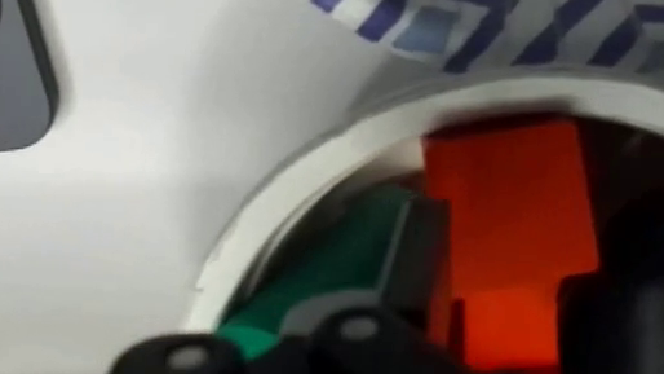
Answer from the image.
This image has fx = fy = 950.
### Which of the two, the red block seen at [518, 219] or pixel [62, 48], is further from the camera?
Pixel [62, 48]

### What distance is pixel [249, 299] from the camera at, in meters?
0.206 m

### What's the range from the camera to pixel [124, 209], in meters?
0.261 m

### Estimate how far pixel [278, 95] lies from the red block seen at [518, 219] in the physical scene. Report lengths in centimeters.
8.7 cm

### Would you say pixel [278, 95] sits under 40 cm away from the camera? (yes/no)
Yes

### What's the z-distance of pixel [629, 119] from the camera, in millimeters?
183 mm

